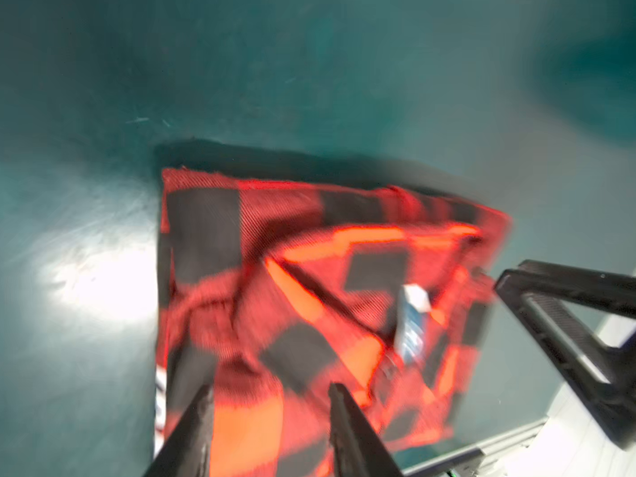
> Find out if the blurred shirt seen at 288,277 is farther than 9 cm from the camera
Yep
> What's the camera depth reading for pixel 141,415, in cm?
In camera coordinates, pixel 141,415 has a depth of 16.3 cm.
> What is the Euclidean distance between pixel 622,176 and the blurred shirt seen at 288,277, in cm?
The vector from pixel 622,176 to the blurred shirt seen at 288,277 has a length of 36.9 cm.
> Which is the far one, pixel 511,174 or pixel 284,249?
Between pixel 511,174 and pixel 284,249, the greater distance from the camera belongs to pixel 511,174.
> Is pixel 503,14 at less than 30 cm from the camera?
Yep
